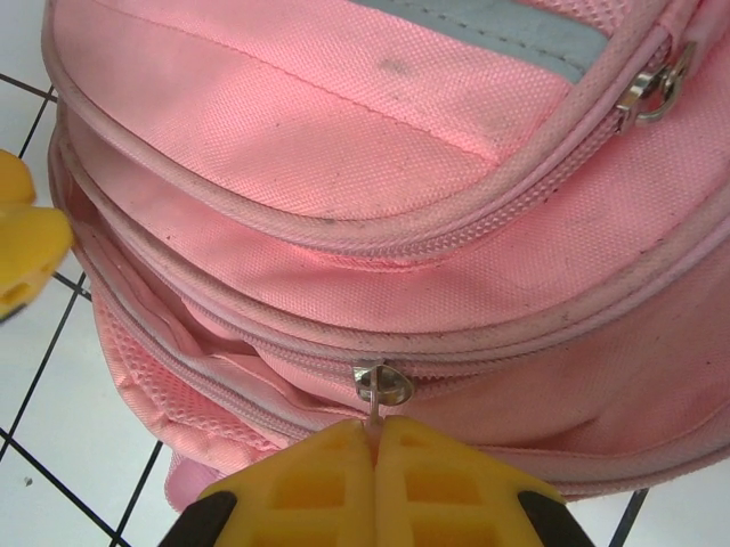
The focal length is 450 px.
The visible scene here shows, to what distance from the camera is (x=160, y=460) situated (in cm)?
23.3

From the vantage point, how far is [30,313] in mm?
280

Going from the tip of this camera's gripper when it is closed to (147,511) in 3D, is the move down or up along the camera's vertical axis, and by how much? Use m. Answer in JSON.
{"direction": "down", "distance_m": 0.086}

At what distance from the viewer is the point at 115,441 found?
244mm

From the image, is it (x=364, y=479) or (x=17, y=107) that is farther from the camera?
(x=17, y=107)

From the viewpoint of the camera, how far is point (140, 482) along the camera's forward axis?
236 mm

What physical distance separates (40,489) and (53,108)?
0.791 ft

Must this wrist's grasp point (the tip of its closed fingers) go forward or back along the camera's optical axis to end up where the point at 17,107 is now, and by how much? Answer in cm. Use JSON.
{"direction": "forward", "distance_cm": 22.0}

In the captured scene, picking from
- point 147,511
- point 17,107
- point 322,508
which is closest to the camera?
point 322,508

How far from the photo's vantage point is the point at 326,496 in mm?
70

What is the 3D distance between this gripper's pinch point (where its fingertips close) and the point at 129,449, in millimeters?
204

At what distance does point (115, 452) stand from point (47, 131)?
21.5 cm

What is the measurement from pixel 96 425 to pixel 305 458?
23.2 centimetres

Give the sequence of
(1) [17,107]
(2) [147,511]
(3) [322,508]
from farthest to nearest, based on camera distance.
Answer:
(1) [17,107], (2) [147,511], (3) [322,508]

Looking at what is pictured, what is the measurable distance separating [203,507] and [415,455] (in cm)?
3.3

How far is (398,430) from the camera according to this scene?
3.27 inches

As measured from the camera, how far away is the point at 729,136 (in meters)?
0.08

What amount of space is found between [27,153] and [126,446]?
0.692 ft

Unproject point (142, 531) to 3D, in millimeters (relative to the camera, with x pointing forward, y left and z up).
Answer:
(230, 115, -131)

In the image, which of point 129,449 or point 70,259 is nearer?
point 129,449

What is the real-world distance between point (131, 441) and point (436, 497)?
225 mm

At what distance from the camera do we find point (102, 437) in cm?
24.8

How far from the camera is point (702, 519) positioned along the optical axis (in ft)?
0.52

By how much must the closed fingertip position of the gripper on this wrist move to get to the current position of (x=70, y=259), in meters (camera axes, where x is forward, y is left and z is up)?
(0.182, 0.184, 0.046)

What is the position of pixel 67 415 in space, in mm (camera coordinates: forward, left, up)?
(258, 172, -79)

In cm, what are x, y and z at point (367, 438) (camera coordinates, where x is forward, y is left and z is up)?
(8.1, -0.1, -2.9)
